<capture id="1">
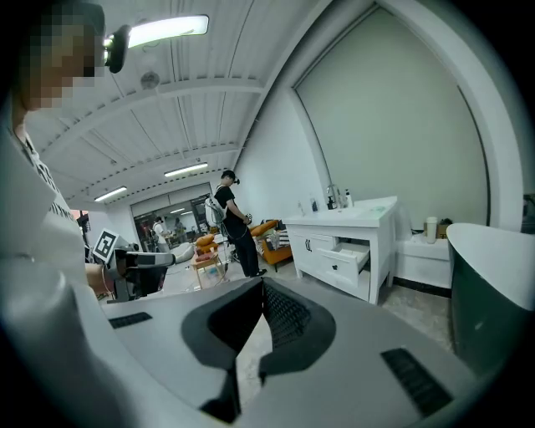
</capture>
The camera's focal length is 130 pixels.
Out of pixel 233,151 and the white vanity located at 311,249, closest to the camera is the white vanity located at 311,249.
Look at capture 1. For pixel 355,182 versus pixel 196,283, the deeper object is pixel 196,283.
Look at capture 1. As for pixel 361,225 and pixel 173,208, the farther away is pixel 173,208.
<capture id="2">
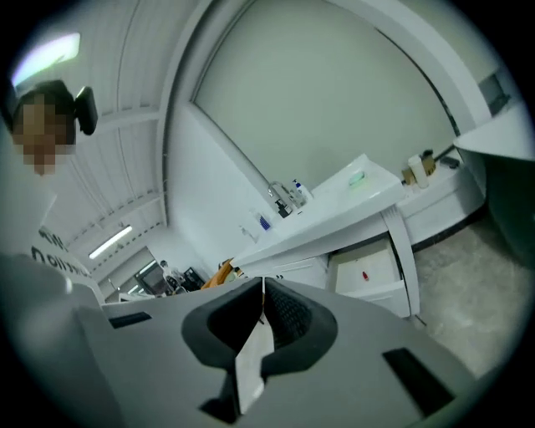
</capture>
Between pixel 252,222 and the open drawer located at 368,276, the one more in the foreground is the open drawer located at 368,276.
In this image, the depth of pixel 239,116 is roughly 1.00m.
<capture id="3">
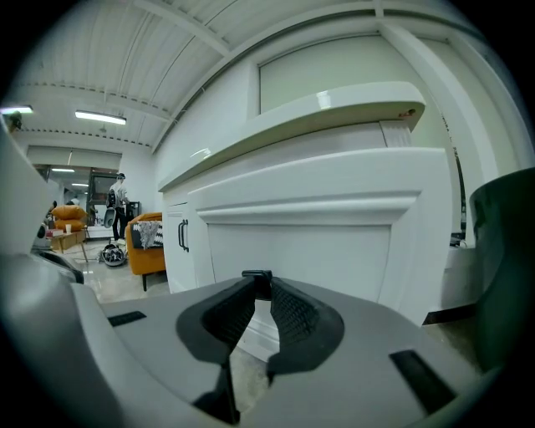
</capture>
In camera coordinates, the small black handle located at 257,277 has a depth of 0.11m.
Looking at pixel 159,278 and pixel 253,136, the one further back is pixel 159,278.
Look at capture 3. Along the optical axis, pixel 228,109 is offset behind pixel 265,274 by 0.95m.
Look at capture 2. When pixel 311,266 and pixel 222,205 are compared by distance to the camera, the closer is pixel 311,266.
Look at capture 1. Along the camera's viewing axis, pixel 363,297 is 0.70m out.
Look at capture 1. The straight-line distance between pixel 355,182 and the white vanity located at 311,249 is 0.86m.
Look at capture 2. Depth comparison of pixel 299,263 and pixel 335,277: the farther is pixel 299,263.
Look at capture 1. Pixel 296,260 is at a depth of 1.47m.
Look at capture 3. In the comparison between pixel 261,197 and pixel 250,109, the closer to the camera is pixel 261,197.
